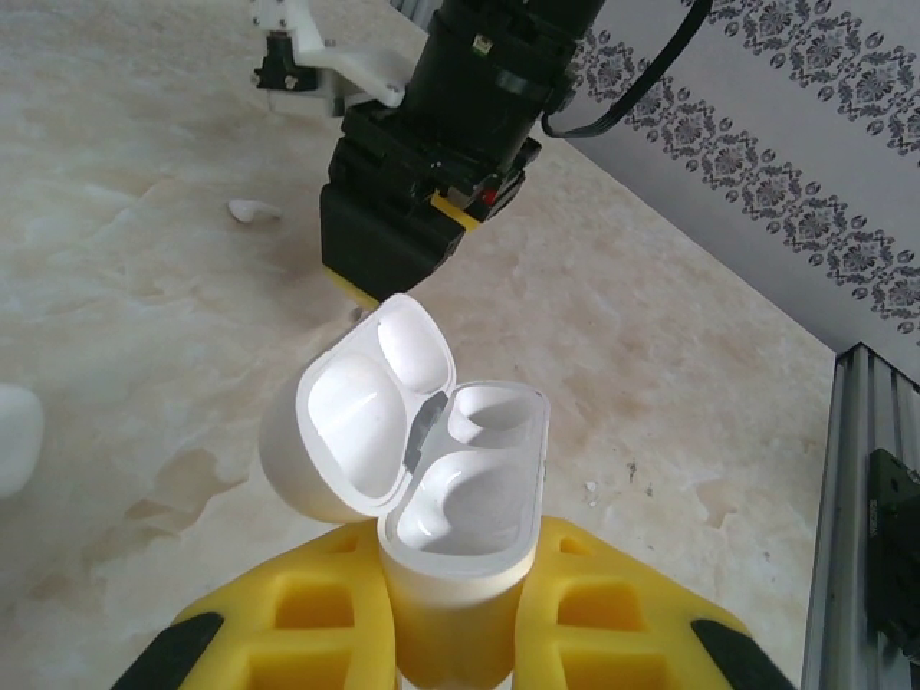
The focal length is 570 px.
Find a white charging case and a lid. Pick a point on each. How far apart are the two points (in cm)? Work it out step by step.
White charging case: at (371, 434), depth ≈ 8.3 cm
Lid: at (342, 431), depth ≈ 7.7 cm
Offset in the image plane ≈ 0.3 cm
Depth offset = 8.3 - 7.7 = 0.6 cm
Distance = √(offset in the image plane² + depth offset²) = √(0.3² + 0.6²) = 0.7 cm
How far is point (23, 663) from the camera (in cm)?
17.1
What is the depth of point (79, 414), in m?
0.226
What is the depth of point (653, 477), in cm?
34.9
